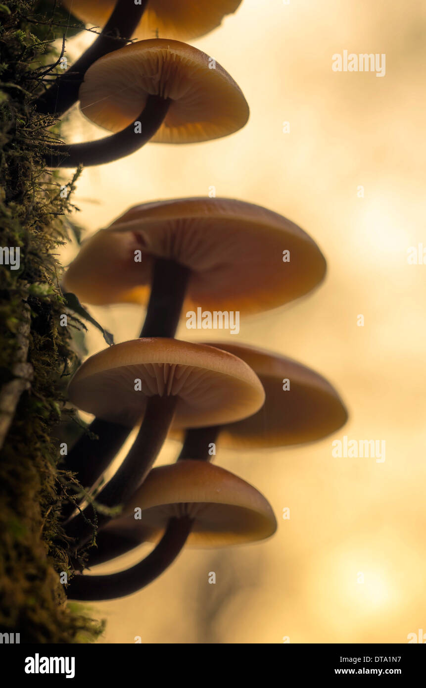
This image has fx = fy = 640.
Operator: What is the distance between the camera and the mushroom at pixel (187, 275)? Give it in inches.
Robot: 5.3 inches
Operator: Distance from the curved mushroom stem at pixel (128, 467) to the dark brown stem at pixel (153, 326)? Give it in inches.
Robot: 1.1 inches
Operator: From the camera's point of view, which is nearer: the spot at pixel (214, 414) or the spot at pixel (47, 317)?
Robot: the spot at pixel (47, 317)
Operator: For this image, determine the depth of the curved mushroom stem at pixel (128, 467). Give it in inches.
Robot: 4.2 inches
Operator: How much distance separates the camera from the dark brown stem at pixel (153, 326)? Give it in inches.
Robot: 4.9 inches
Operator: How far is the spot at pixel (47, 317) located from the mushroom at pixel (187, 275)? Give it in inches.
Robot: 1.8 inches
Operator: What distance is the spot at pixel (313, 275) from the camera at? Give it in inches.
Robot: 5.0 inches
